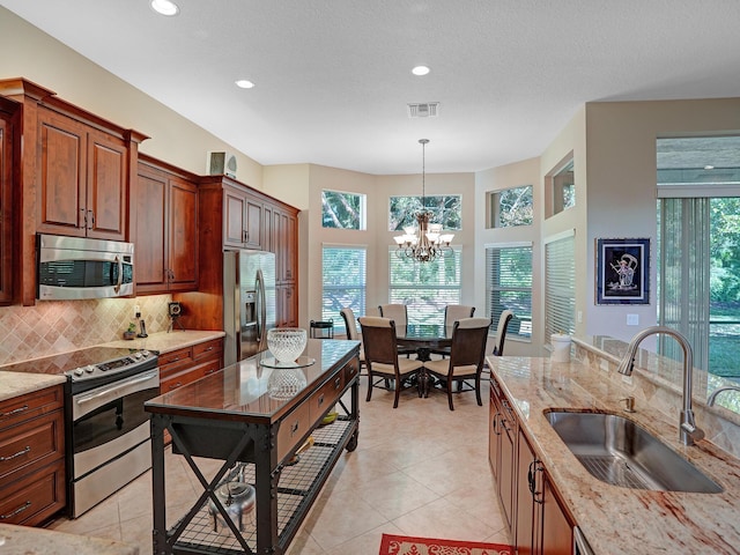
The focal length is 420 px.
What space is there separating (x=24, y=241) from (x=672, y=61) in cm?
480

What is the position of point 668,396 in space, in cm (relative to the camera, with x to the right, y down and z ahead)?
(133, 53, 188)

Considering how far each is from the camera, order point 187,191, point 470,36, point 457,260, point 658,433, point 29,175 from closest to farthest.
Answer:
point 658,433 < point 29,175 < point 470,36 < point 187,191 < point 457,260

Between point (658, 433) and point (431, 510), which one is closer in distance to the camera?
point (658, 433)

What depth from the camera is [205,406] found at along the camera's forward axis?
1877 mm

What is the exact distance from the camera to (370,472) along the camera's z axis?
324cm

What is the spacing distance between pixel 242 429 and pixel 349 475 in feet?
5.32

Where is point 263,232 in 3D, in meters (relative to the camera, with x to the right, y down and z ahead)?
(-1.35, -0.56, 5.30)

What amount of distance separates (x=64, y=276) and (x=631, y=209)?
483cm

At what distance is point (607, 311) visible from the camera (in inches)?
166

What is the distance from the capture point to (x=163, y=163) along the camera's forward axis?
3.84 m

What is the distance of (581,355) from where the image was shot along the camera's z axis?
3.04 meters

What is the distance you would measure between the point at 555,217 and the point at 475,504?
3818 millimetres

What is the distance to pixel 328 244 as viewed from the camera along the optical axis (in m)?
6.62

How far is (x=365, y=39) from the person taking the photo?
3061 mm

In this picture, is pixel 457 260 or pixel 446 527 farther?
pixel 457 260

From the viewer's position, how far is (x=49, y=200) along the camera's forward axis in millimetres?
2635

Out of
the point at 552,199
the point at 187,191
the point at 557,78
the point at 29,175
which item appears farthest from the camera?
the point at 552,199

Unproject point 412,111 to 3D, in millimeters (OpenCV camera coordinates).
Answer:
(437, -1719, 4363)

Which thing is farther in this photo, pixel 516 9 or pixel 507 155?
pixel 507 155

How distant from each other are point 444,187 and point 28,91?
18.5 ft

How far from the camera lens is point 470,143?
18.0 ft

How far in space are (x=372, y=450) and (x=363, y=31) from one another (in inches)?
130
